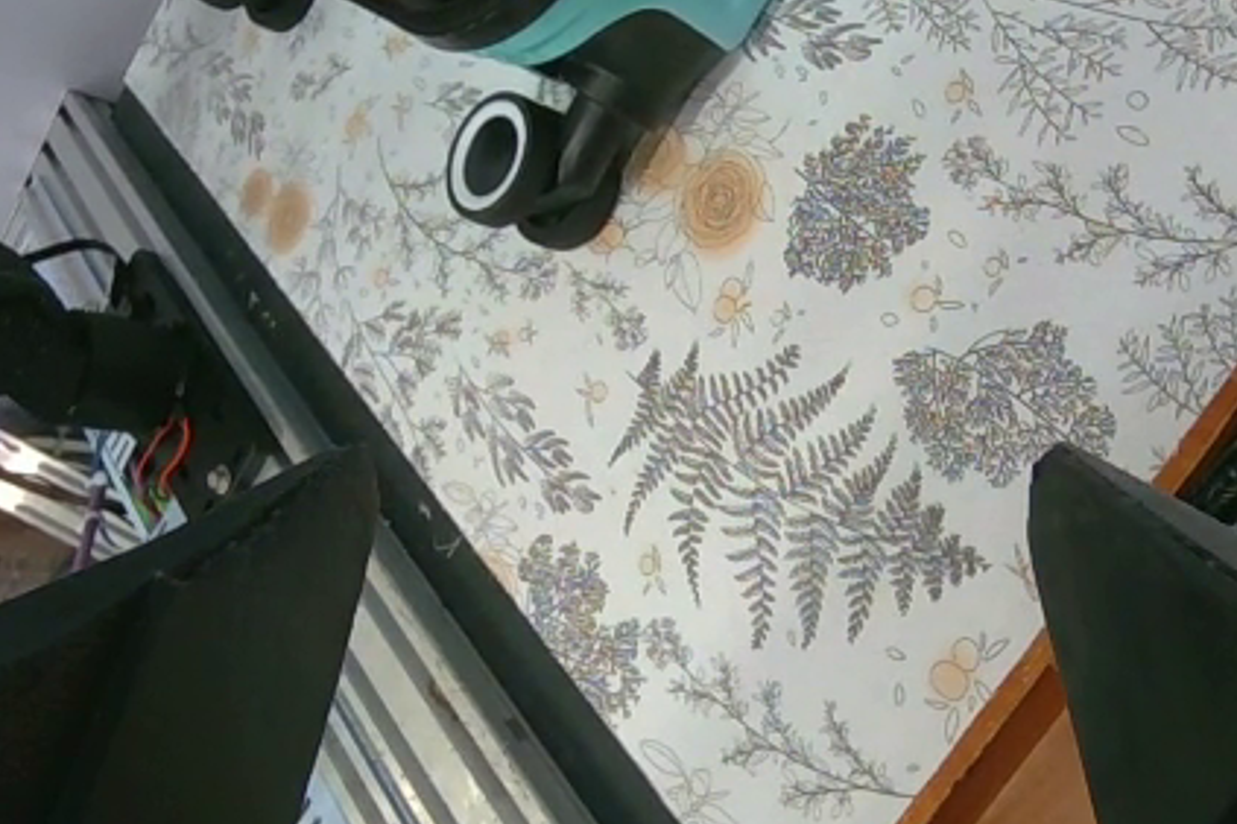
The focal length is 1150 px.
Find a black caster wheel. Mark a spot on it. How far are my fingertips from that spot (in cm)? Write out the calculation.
Where the fingertips would meet: pixel (698, 469), depth ~ 14.9 cm
Black caster wheel: pixel (501, 165), depth ~ 45.3 cm
Forward = object depth - fingertip depth = 45.3 - 14.9 = 30.4 cm
Right of the fingertips ~ -7.9 cm
Down from the fingertips ~ -8.2 cm
Total distance = sqrt(forward**2 + right**2 + down**2) = sqrt(30.4**2 + (-7.9)**2 + (-8.2)**2) = 32.5 cm
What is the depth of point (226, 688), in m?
0.105
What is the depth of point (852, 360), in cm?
39.4
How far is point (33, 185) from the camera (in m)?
0.827
